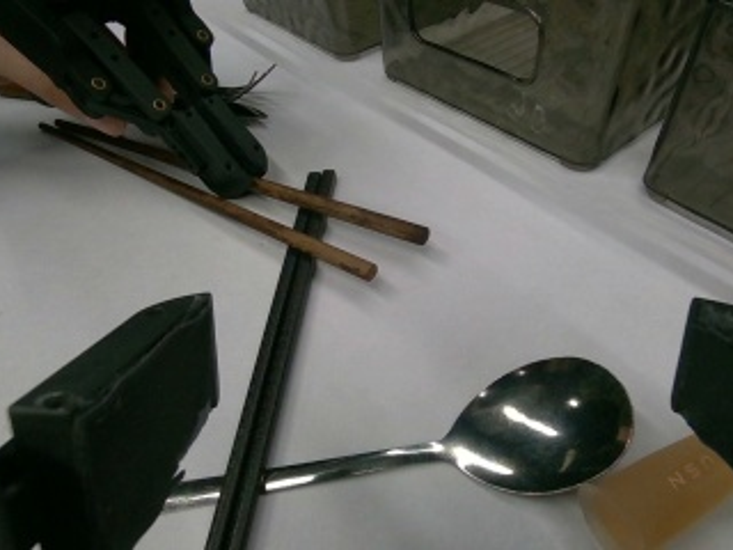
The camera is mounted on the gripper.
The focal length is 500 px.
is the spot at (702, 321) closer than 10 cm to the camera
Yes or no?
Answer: Yes
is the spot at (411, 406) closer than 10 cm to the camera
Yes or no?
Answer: No
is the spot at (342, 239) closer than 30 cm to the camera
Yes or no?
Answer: Yes
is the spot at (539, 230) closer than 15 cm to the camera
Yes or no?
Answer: No
